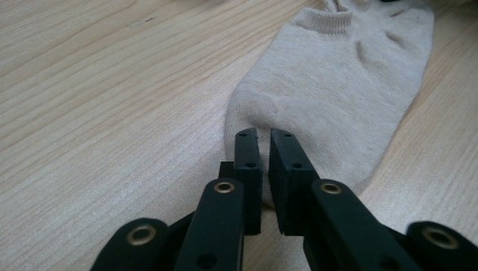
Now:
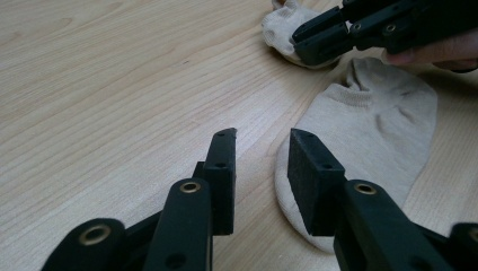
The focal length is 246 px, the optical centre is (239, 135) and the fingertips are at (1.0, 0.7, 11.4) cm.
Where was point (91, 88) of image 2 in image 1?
[22, 57]
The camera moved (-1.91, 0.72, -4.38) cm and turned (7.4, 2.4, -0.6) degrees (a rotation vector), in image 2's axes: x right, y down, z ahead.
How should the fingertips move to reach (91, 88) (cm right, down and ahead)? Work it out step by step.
Same point in image 1: (22, 57)
Lens distortion: small
With the camera's turn undone = (22, 57) rotated by (-7.4, -2.4, 0.6) degrees = (11, 86)
Disparity in x = 11 - 91 = -80 px
Pixels from centre = 11 - 239 = -228 px
Depth = (focal length * move right - pixels from centre * move ahead) / disparity = (246 * (-1.91) - (-228) * (-4.38)) / (-80) = (-469.86 - 998.64) / (-80) = -1468.5 / (-80) = 18.4 cm
Right of the camera = (x - centre x) * depth / focal length = (91 - 239) * 18.4 / 246 = -11.1 cm
Down from the camera = (y - centre y) * depth / focal length = (88 - 135) * 18.4 / 246 = -3.5 cm
From the fingertips = (right, down, depth) - fingertips = (-11.1, -3.5, 18.4) - (1.0, 0.7, 11.4) = (-12.1, -4.2, 7.0) cm
If I closed now, would that point be between the fingertips? no
